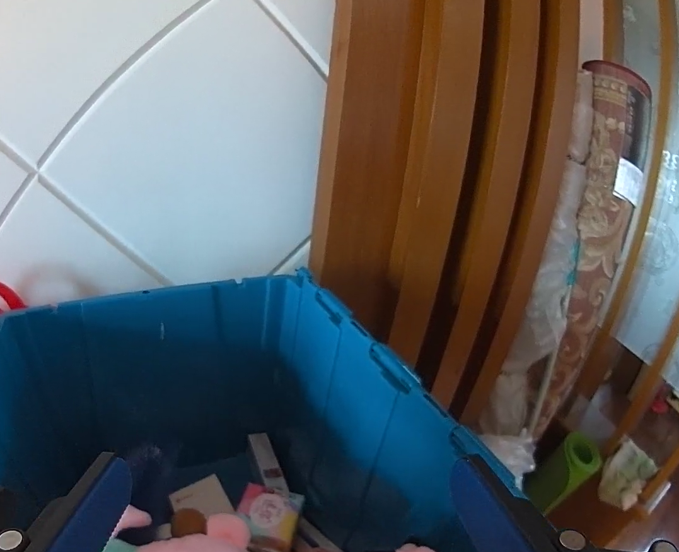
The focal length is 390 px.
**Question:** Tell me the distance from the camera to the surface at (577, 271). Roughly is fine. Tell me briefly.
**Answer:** Depth: 0.79m.

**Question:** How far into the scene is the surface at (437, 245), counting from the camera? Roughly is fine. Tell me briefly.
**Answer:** Somewhere near 0.59m.

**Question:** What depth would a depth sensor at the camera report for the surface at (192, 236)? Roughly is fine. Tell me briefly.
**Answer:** 0.57m, roughly.

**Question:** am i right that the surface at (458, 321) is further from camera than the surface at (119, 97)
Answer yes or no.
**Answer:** yes

